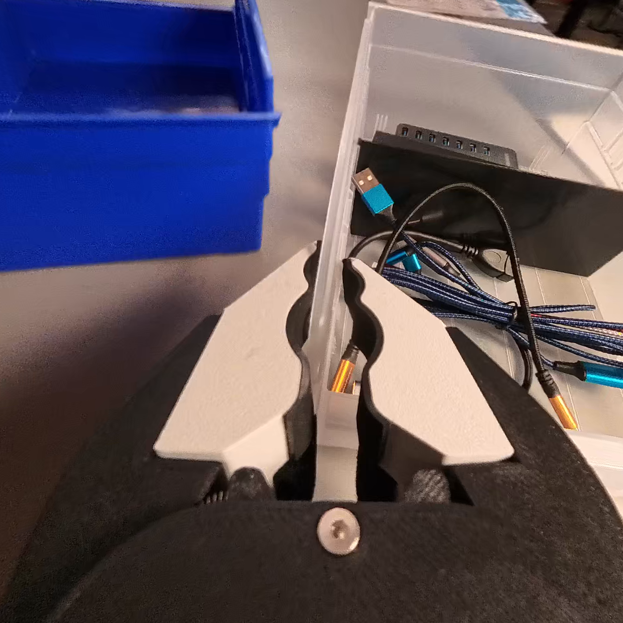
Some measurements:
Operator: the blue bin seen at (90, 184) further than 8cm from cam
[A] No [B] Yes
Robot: B
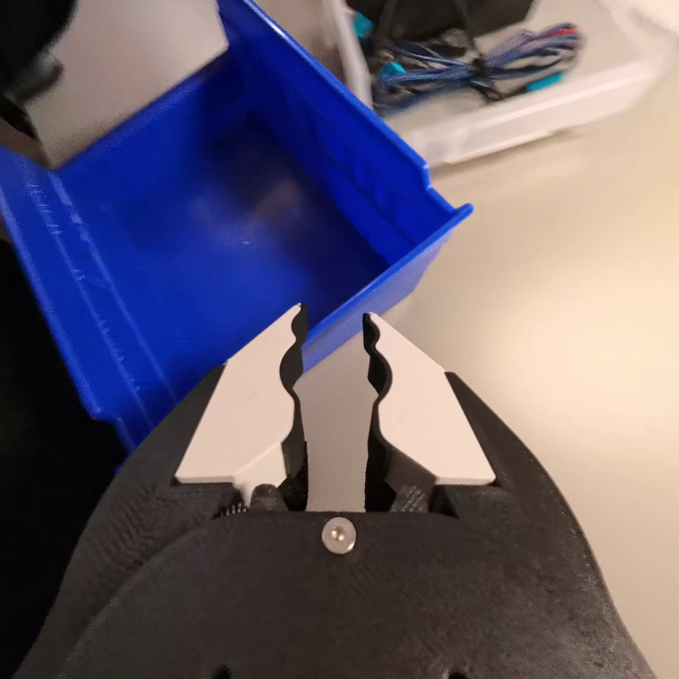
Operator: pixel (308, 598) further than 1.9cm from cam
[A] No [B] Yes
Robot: B
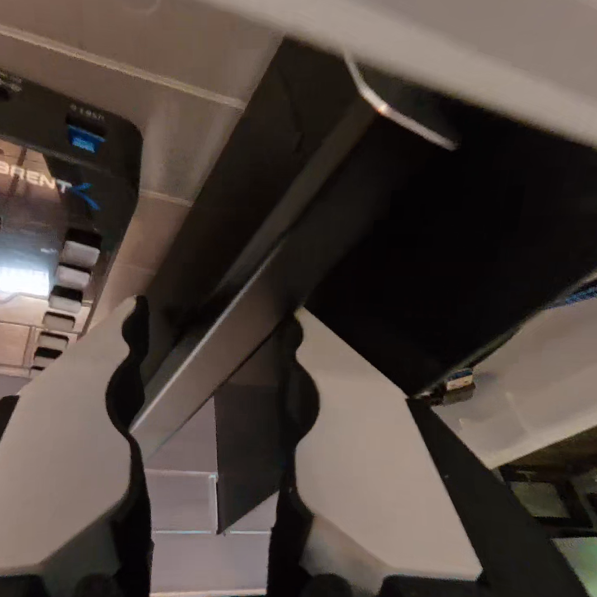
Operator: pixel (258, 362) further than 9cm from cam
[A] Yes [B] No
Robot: A
